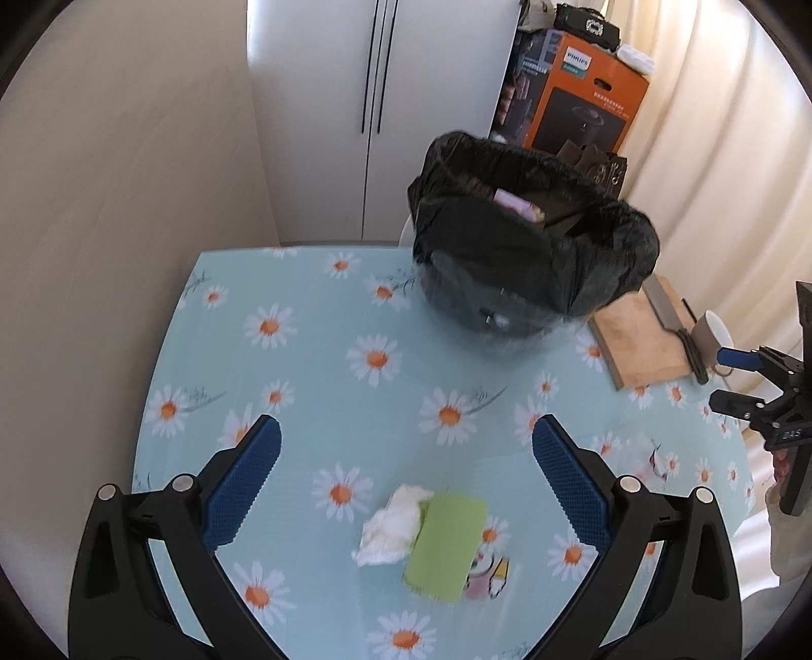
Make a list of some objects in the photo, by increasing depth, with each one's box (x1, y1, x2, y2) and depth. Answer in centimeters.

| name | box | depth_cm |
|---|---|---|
| green rectangular block | [404, 493, 487, 603] | 18.1 |
| crumpled white tissue | [351, 485, 434, 567] | 19.5 |
| black bag | [408, 132, 660, 336] | 24.1 |
| wooden cutting board | [590, 276, 694, 389] | 38.7 |

